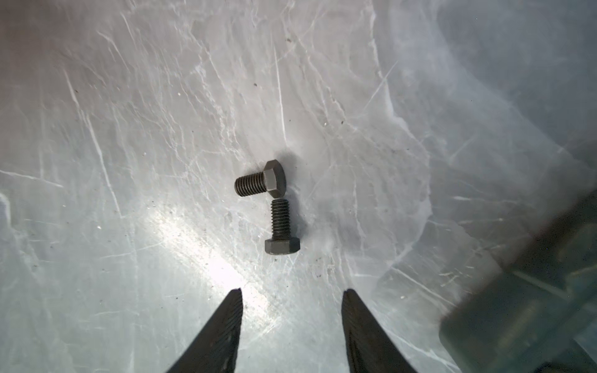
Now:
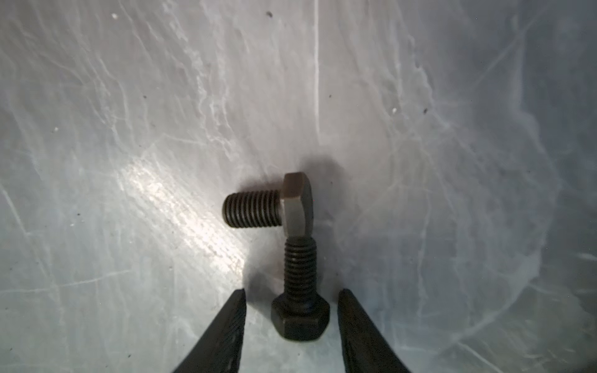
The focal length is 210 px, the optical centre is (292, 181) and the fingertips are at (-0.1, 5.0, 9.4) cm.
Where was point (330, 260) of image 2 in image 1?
[301, 216]
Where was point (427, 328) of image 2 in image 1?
[369, 258]
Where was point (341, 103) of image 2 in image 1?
[296, 123]
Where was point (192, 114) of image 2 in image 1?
[217, 138]
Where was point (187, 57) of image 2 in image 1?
[214, 109]
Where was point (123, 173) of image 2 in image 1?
[179, 174]
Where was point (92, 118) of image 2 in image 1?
[164, 146]
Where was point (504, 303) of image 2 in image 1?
[415, 235]
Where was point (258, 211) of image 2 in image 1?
[254, 184]
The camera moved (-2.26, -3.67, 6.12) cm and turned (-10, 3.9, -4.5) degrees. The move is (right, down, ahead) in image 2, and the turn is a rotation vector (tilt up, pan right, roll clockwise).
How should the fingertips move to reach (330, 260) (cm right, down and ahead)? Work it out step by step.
In image 1: (301, 216)
Lens distortion: small
Corrected for the turn = (301, 216) rotated by (10, -3.9, 4.5) degrees = (285, 179)
Shift in y = 179 - 260 = -81 px
Pixels from centre = 179 - 181 = -2 px
Depth = (focal length * move down - pixels from centre * move ahead) / shift = (210 * (-3.67) - (-2) * 6.12) / (-81) = (-770.7 - (-12.24)) / (-81) = -758.46 / (-81) = 9.4 cm
Right of the camera: about 1.7 cm
Down from the camera: about 3.3 cm
Offset = (right, down, depth) - fingertips = (1.7, 3.3, 9.4) - (-0.1, 5.0, 9.4) = (1.8, -1.7, 0.0) cm
Between the fingers? maybe
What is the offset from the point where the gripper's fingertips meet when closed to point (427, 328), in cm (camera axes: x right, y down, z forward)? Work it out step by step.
In image 1: (369, 258)
Lens distortion: small
Corrected for the turn = (369, 258) rotated by (10, -3.9, 4.5) degrees = (345, 222)
Shift in y = 222 - 328 = -106 px
Pixels from centre = 222 - 181 = 41 px
Depth = (focal length * move down - pixels from centre * move ahead) / shift = (210 * (-3.67) - 41 * 6.12) / (-106) = (-770.7 - 250.92) / (-106) = -1021.62 / (-106) = 9.6 cm
Right of the camera: about 6.2 cm
Down from the camera: about 6.3 cm
Offset = (right, down, depth) - fingertips = (6.2, 6.3, 9.6) - (-0.1, 5.0, 9.4) = (6.3, 1.3, 0.2) cm
Between the fingers? no
